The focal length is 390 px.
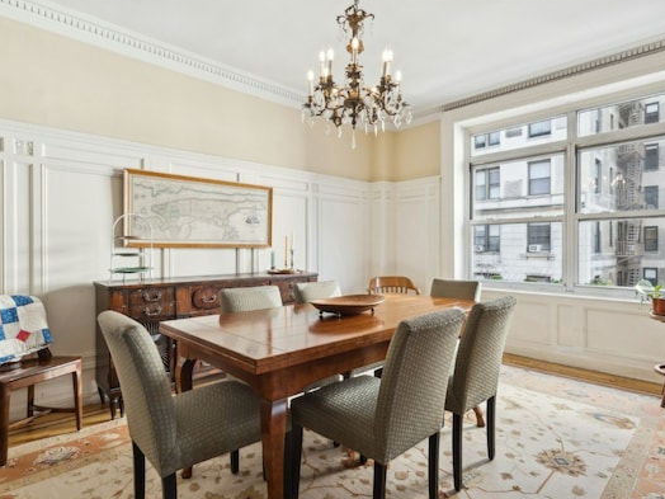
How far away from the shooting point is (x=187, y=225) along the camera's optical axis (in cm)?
370

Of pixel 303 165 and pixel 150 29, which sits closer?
pixel 150 29

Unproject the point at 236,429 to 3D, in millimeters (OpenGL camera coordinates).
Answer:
(-402, -760, -1668)

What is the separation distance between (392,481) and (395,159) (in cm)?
427

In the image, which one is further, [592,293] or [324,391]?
[592,293]

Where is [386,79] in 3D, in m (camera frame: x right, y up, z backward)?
(0.31, 0.95, -2.21)

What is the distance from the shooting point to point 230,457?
2.24 metres

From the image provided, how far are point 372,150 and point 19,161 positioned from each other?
3889 millimetres

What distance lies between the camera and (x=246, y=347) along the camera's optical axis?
163 centimetres

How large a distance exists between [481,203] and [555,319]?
163 cm

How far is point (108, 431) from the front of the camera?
8.80 ft

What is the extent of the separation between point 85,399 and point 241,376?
7.48 ft

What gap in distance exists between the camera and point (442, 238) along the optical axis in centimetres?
491

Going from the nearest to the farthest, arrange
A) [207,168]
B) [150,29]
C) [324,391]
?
[324,391], [150,29], [207,168]

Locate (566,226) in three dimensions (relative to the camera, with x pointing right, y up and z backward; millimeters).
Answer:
(2504, 243, -4135)

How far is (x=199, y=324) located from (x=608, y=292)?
3904 millimetres

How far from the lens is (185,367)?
2080mm

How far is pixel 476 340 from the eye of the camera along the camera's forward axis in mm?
1945

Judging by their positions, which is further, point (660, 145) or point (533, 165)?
point (533, 165)

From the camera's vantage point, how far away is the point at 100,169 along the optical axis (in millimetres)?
3264

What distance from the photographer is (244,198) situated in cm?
410

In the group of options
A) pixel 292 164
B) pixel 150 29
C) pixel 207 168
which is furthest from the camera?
pixel 292 164

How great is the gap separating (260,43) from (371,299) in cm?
247
